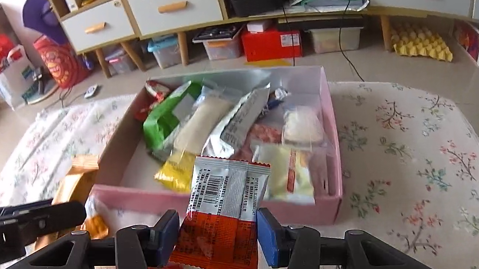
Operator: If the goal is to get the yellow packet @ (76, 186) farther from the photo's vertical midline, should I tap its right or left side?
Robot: Right
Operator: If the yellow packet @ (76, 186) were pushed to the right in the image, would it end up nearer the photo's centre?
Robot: Yes
